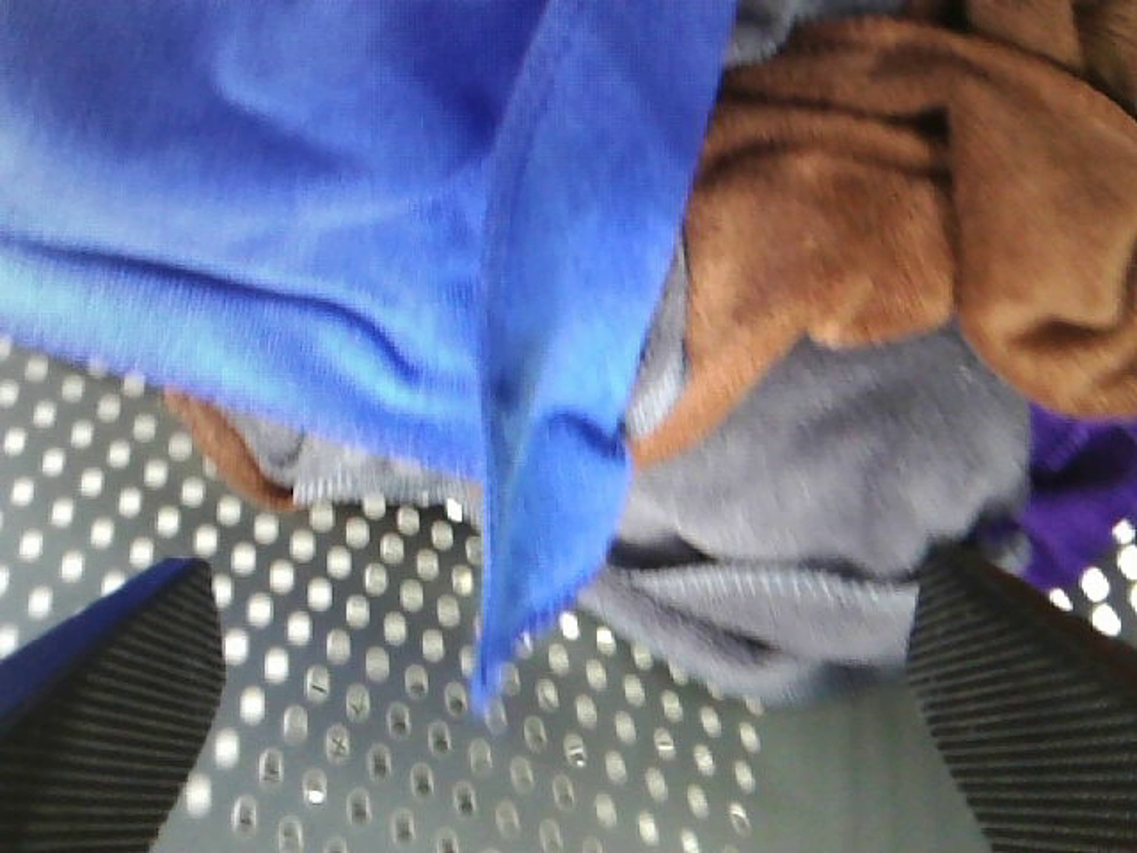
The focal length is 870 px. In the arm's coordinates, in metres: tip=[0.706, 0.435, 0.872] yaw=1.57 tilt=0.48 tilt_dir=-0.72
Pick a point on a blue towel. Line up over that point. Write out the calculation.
Blue towel: pixel (356, 231)
Going straight down, the gripper lands at: (682, 319)
Offset right in the picture ~ -0.066 m
Offset up in the picture ~ 0.011 m
Picture right, in the arm's axes = (cos(yaw), sin(yaw)) = (cos(1.57), sin(1.57)) = (0.001, 1.000)
Picture up, in the arm's axes = (-sin(yaw), cos(yaw)) = (-1.000, 0.001)
Move = offset right * picture right + offset up * picture up = -0.066 * (0.001, 1.000) + 0.011 * (-1.000, 0.001) = (-0.011, -0.066) m
Goal = tip + move = (0.706, 0.435) + (-0.011, -0.066) = (0.695, 0.369) m
Distance to move = sqrt((-0.011)**2 + (-0.066)**2) = 0.067 m
Lined up before the move (within 0.02 m)? 0.067 >= 0.02, so no
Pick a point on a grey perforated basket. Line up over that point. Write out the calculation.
Grey perforated basket: pixel (389, 711)
Going straight down, the gripper lands at: (682, 319)
Offset right in the picture ~ -0.048 m
Offset up in the picture ~ -0.089 m
Picture right, in the arm's axes = (cos(yaw), sin(yaw)) = (cos(1.57), sin(1.57)) = (0.001, 1.000)
Picture up, in the arm's axes = (-sin(yaw), cos(yaw)) = (-1.000, 0.001)
Move = offset right * picture right + offset up * picture up = -0.048 * (0.001, 1.000) + (-0.089) * (-1.000, 0.001) = (0.089, -0.048) m
Goal = tip + move = (0.706, 0.435) + (0.089, -0.048) = (0.795, 0.387) m
Distance to move = sqrt(0.089**2 + (-0.048)**2) = 0.101 m
Lined up before the move (within 0.02 m)? 0.101 >= 0.02, so no
